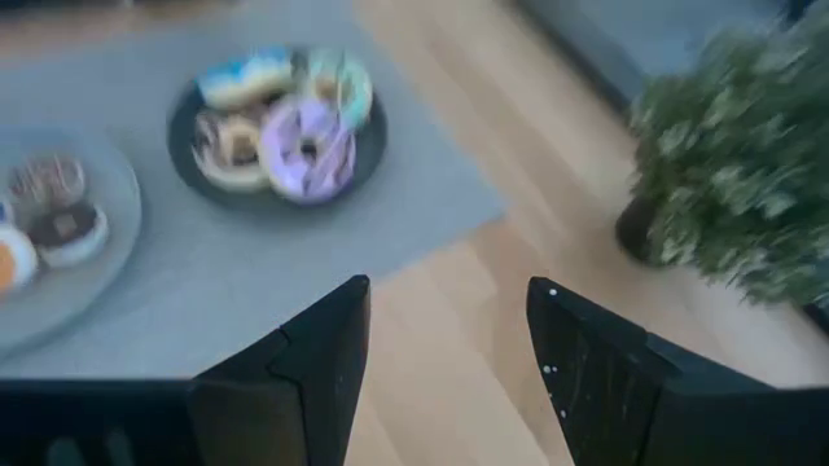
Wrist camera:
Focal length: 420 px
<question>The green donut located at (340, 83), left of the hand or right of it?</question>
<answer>Left.</answer>
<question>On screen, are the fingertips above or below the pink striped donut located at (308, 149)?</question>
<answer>Below.</answer>
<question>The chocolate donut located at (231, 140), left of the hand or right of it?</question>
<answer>Left.</answer>
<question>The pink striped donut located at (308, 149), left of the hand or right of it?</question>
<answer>Left.</answer>
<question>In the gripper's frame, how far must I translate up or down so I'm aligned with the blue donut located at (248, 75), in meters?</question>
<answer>Up 0.053m.</answer>
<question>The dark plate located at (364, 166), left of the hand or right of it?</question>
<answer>Left.</answer>
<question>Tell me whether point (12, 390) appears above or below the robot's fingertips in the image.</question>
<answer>Below.</answer>
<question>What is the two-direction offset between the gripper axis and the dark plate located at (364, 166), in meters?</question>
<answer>Left 0.058m and down 0.027m.</answer>
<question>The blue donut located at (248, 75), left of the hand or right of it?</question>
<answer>Left.</answer>
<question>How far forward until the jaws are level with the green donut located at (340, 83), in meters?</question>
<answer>0.323m.</answer>
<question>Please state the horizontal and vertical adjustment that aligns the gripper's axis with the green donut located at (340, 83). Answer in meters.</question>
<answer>Left 0.082m and up 0.046m.</answer>
